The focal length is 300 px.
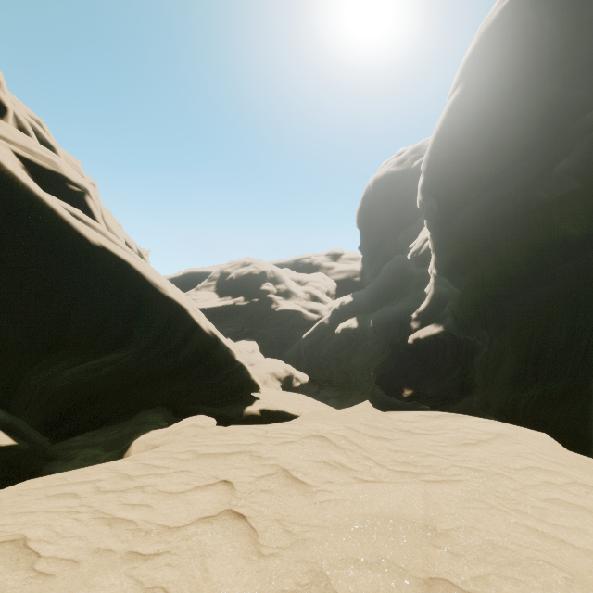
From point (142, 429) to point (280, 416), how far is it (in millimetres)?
6470

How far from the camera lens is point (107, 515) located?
1.99 metres

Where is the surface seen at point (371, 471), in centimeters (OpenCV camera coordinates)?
(70, 163, 276)

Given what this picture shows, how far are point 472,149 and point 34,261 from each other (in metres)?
28.1

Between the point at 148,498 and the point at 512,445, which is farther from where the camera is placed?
the point at 512,445

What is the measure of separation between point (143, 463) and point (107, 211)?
52.8 ft

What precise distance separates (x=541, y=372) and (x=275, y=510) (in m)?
20.8

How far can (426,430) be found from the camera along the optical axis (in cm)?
394

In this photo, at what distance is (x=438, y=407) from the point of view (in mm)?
28500

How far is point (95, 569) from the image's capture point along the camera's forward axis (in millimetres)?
1570

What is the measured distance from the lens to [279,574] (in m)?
1.61

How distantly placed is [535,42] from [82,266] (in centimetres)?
2784

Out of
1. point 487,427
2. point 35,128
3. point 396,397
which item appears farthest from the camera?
point 396,397

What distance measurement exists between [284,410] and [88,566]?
13.1 meters

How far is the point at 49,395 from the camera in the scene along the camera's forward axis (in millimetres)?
10336

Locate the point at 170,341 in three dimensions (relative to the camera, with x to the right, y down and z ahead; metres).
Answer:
(-4.51, 1.60, 10.57)

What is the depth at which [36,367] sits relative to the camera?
8.38 metres

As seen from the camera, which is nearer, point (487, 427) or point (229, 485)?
point (229, 485)

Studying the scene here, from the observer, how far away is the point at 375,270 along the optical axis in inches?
2891

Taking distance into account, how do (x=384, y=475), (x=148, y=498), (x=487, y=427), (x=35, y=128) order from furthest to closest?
(x=35, y=128)
(x=487, y=427)
(x=384, y=475)
(x=148, y=498)

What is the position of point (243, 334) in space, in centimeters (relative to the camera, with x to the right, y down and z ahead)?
(-1159, 816, 6450)

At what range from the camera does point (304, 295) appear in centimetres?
7306

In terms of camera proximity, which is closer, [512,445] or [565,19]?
[512,445]
